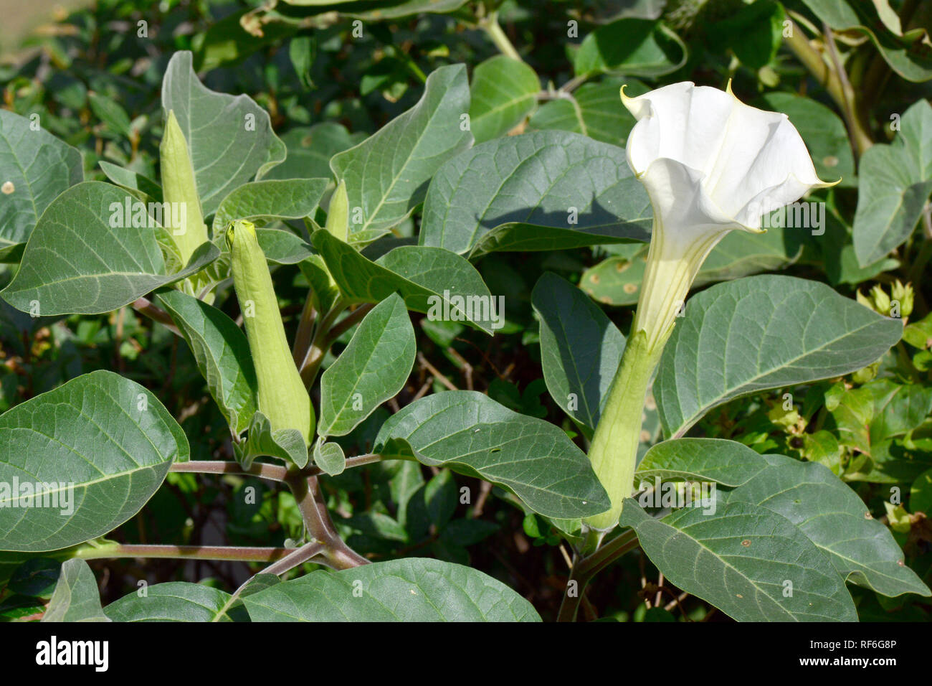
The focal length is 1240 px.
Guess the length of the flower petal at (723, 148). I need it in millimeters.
about 82 millimetres
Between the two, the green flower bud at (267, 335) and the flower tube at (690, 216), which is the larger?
the flower tube
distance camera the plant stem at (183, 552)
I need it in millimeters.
about 497 millimetres
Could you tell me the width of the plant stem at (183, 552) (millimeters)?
about 5 millimetres
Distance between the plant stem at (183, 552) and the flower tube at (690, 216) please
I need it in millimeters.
about 240 millimetres
